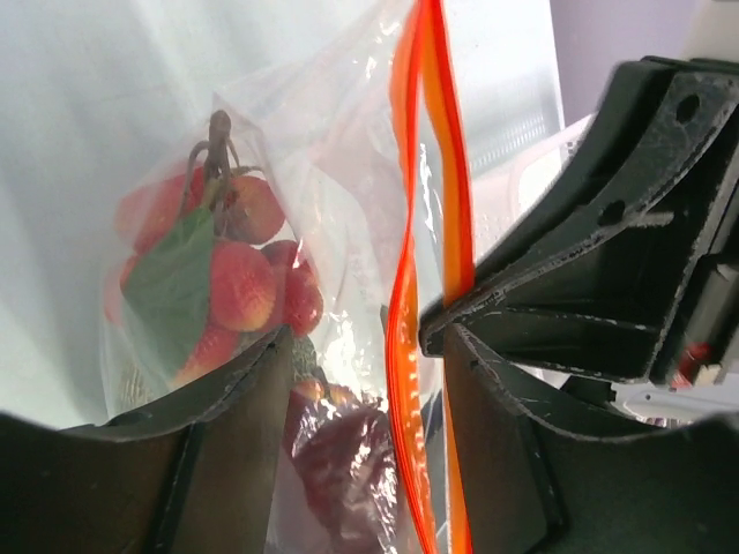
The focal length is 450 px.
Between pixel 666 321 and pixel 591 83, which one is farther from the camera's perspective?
pixel 591 83

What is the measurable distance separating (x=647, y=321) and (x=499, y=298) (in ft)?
0.167

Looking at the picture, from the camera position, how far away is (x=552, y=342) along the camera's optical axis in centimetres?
17.0

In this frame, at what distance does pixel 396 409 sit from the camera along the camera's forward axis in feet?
0.572

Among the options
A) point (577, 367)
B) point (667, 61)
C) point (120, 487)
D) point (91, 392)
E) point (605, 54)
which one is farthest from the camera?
point (605, 54)

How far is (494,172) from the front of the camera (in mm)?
550

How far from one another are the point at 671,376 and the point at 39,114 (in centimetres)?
32.5

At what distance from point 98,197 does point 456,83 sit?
1.234 ft

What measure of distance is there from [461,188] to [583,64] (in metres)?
0.676

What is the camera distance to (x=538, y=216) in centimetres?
16.3

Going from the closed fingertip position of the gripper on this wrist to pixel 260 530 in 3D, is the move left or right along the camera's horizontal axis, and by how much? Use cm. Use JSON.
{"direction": "left", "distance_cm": 2.5}

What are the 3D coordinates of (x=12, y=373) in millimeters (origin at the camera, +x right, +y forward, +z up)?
(-201, 248, -52)

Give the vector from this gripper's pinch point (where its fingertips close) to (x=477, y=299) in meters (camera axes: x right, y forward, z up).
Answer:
(0.039, 0.014, 0.011)

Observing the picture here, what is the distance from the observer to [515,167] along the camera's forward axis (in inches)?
15.76

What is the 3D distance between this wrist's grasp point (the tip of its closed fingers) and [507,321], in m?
0.055

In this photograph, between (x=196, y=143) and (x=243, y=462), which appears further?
(x=196, y=143)

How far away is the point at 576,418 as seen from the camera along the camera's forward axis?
7.6cm

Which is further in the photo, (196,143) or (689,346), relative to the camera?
(196,143)

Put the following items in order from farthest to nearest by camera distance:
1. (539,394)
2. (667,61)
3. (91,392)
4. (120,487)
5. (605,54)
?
(605,54) → (91,392) → (667,61) → (539,394) → (120,487)

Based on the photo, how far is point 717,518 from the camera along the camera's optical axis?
37mm

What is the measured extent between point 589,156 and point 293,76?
26.3cm

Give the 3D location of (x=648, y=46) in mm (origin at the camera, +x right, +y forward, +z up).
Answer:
(385, 625, 328)

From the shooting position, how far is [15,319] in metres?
0.247

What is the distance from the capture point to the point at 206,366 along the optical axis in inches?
7.41

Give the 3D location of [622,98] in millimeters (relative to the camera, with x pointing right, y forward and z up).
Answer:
(84, 150, 61)

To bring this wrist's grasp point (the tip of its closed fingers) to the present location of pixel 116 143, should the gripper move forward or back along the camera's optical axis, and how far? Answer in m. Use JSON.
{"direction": "forward", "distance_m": 0.122}

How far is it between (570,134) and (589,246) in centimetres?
37.3
